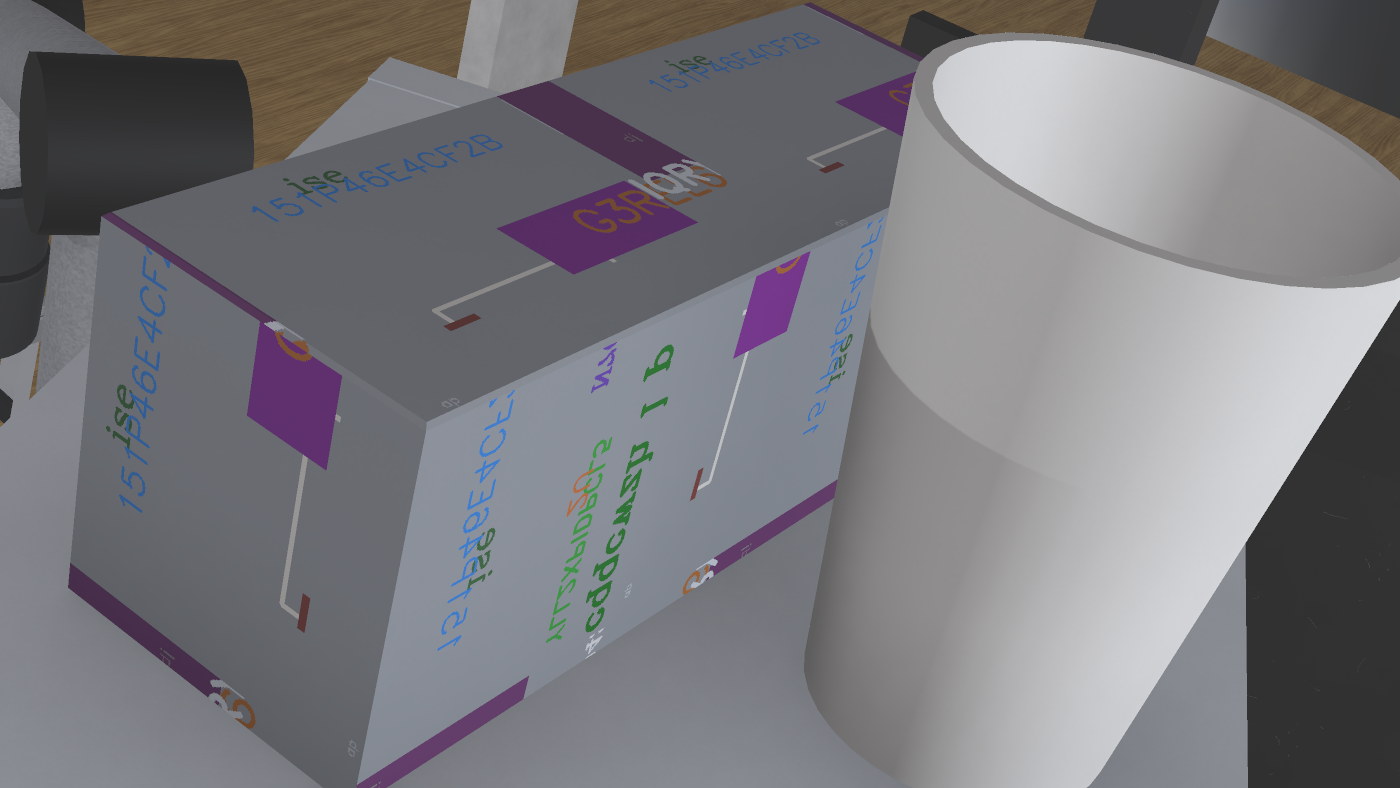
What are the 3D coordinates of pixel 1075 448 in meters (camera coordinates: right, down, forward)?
(0.056, 0.008, 0.304)

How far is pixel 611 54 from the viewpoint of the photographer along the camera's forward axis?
171.10 inches

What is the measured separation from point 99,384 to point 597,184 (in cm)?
9.0

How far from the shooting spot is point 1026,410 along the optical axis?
0.998ft

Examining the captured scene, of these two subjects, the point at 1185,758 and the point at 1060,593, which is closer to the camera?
the point at 1060,593

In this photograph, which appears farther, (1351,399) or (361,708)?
(1351,399)

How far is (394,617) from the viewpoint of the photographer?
11.72 inches

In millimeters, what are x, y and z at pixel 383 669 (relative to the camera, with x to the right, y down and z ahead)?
(-47, 41, 303)

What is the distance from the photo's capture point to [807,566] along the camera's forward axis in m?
0.401

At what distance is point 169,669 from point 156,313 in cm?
6.4

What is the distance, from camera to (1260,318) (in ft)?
0.945

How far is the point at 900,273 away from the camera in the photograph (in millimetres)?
318

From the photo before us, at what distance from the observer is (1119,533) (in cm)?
31.3

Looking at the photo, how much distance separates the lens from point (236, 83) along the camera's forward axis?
24.12 inches

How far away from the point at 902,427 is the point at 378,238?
88mm

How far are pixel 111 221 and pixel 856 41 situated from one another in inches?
7.38

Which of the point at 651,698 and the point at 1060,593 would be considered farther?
the point at 651,698
